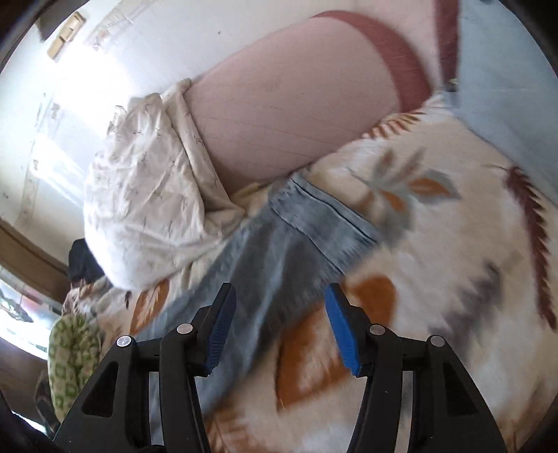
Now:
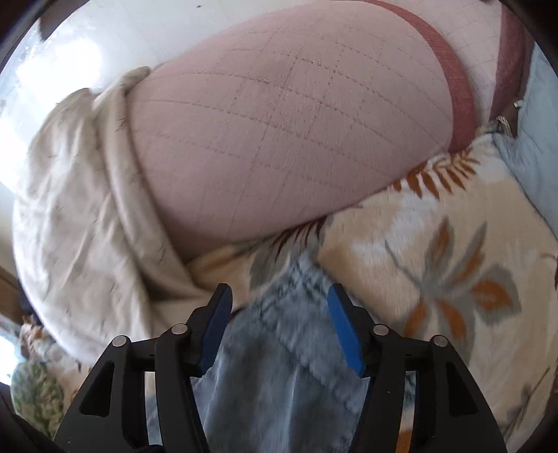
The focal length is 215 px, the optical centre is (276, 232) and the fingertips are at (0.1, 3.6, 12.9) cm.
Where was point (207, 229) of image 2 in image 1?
[241, 168]
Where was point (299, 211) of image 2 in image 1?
[296, 156]
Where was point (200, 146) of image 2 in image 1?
[235, 122]
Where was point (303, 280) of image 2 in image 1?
[296, 185]
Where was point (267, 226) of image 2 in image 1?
[277, 167]
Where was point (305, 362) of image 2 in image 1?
[296, 226]
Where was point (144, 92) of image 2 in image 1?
[196, 95]
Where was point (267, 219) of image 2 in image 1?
[277, 162]
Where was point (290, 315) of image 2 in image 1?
[289, 206]
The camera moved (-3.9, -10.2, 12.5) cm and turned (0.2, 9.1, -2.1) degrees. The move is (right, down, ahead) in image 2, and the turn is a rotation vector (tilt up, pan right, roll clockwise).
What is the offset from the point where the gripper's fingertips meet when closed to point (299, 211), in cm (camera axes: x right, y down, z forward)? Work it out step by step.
Same point in image 1: (296, 156)
Lens distortion: too large to triangulate
Depth ≈ 19.5 cm
Right of the camera = (x - centre x) * depth / focal length = (299 - 276) * 19.5 / 215 = 2.1 cm
Down from the camera = (y - centre y) * depth / focal length = (211 - 232) * 19.5 / 215 = -1.9 cm
Offset = (right, down, depth) - fingertips = (2.1, -1.9, 19.5) - (0.1, 3.6, 12.9) = (2.0, -5.5, 6.6) cm
Between the fingers? no
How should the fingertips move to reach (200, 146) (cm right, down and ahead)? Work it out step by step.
Same point in image 1: (235, 122)
Lens distortion: too large to triangulate
Depth ≈ 15.4 cm
Right of the camera ≈ -6.2 cm
Down from the camera ≈ -6.9 cm
Offset = (right, down, depth) - fingertips = (-6.2, -6.9, 15.4) - (0.1, 3.6, 12.9) = (-6.3, -10.5, 2.5) cm
Between the fingers? no
